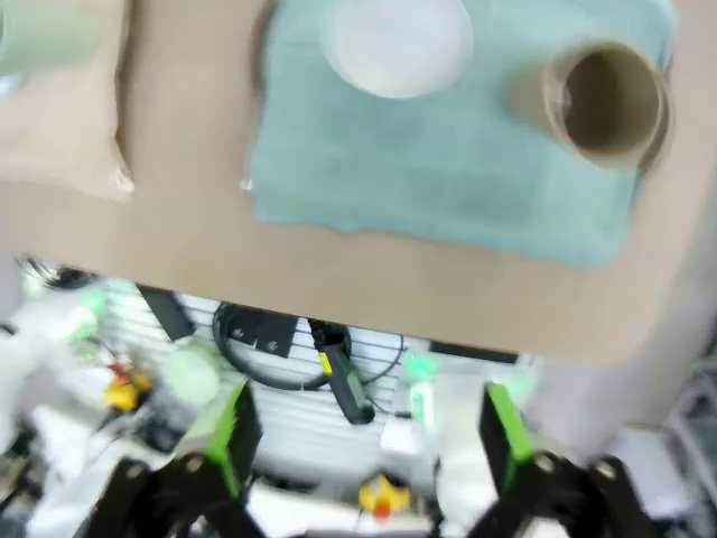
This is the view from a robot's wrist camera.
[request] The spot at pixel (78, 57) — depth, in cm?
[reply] Approximately 34.4 centimetres.
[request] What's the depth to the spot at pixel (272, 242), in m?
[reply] The spot at pixel (272, 242) sits about 0.443 metres away.
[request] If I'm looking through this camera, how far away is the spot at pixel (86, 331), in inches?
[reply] 26.5 inches.
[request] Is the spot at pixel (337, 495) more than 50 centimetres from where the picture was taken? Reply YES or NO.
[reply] YES
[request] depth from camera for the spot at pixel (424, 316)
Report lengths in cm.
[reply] Close to 46.6 centimetres.
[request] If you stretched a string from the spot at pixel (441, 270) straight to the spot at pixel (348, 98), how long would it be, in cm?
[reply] Approximately 20.6 centimetres.
